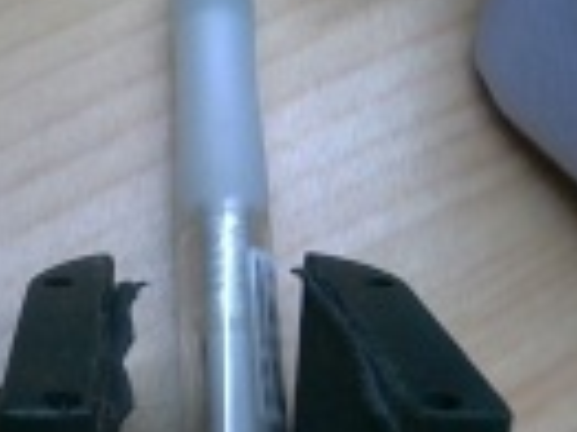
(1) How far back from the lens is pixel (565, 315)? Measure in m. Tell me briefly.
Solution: About 0.129 m from the camera.
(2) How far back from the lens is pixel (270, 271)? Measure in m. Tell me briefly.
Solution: About 0.105 m from the camera.
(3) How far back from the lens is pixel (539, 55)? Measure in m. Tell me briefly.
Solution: About 0.133 m from the camera.
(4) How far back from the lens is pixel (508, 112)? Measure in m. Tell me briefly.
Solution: About 0.139 m from the camera.
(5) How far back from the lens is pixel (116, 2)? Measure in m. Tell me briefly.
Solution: About 0.142 m from the camera.
